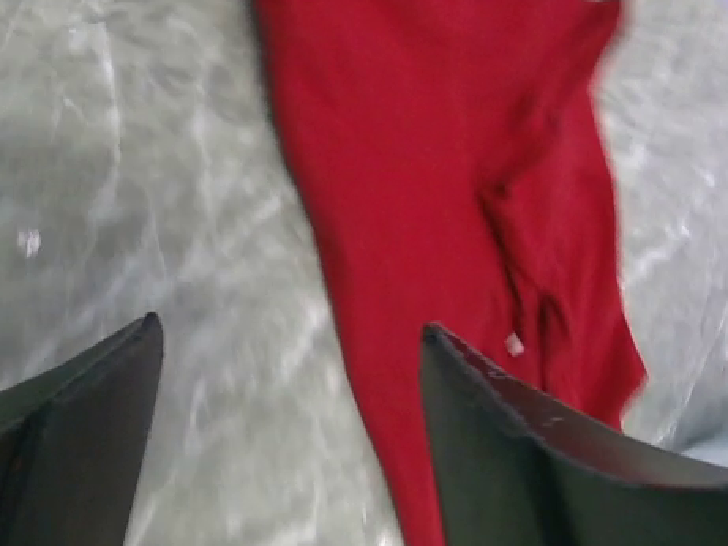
Query: Given point x=724, y=120 and point x=384, y=286, return the one closer to the camera.
Result: point x=384, y=286
Query: Is it the case that point x=204, y=168 is closer to the camera than point x=269, y=439? Answer yes or no.
Result: yes
Query: What's the camera depth reading for point x=424, y=242 (cm)? Round it.
Result: 31 cm
Query: Give me the range from the camera to point x=341, y=258. Measure in cm. Round it.
Result: 27 cm
